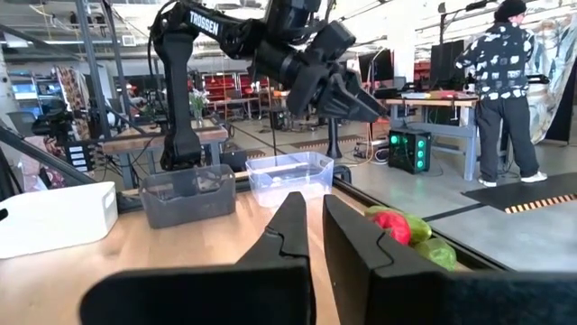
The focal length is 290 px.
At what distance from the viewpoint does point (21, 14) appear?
12.864ft

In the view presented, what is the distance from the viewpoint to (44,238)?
0.525 m

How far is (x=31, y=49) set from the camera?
402.7 centimetres

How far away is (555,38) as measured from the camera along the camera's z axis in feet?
12.365

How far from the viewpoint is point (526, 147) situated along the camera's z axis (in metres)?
2.998

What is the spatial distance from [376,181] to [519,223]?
4.716ft

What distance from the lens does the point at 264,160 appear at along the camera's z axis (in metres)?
0.769

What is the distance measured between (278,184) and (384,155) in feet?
12.167

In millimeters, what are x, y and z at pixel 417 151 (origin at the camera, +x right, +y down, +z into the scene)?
(1597, -130, 3586)

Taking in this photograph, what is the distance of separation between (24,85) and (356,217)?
5.449m

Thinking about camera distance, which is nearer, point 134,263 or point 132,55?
point 134,263

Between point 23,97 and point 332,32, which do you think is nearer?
point 332,32

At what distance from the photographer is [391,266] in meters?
0.061

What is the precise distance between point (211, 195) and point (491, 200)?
3.010 meters

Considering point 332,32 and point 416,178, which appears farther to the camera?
point 416,178

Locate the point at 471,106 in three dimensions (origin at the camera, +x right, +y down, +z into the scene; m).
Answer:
(2.062, -0.616, 3.271)

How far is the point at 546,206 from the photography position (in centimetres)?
256.8
